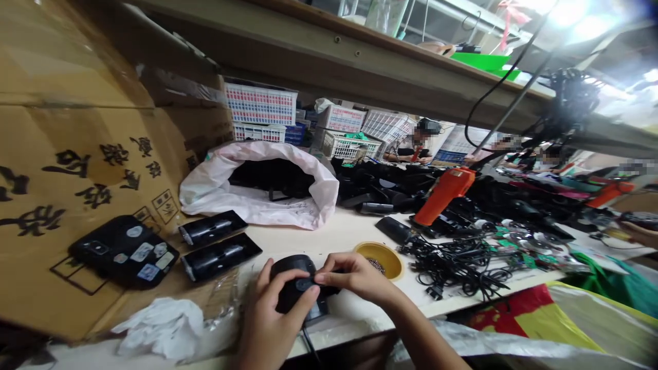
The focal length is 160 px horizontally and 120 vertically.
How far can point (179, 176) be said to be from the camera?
1.252ft

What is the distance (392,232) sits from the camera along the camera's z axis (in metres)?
0.482

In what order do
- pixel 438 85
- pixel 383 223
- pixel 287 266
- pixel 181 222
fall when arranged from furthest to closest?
pixel 383 223, pixel 181 222, pixel 438 85, pixel 287 266

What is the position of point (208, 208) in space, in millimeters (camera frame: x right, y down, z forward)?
(-301, 84, 408)

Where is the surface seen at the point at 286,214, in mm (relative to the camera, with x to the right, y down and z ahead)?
(-125, 129, 497)

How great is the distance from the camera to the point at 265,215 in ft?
1.442

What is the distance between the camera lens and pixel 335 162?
3.275ft

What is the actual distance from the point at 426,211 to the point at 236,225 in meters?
0.441

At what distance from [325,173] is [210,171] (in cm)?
27.1

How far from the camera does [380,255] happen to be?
1.223 feet

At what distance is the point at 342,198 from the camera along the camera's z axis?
622 mm

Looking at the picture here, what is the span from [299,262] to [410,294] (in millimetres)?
256

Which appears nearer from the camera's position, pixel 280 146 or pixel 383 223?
pixel 280 146

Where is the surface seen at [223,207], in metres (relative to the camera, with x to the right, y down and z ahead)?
(-0.275, 0.084, 0.428)

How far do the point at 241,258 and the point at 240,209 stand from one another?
166 millimetres

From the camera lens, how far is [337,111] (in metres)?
2.365

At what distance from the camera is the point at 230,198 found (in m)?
0.444

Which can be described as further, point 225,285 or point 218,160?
point 218,160

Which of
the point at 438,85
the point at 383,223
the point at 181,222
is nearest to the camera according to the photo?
the point at 438,85

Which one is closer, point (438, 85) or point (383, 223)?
point (438, 85)

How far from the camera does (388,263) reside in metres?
0.364

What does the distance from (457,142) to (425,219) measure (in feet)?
9.463

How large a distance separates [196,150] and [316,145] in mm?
2533
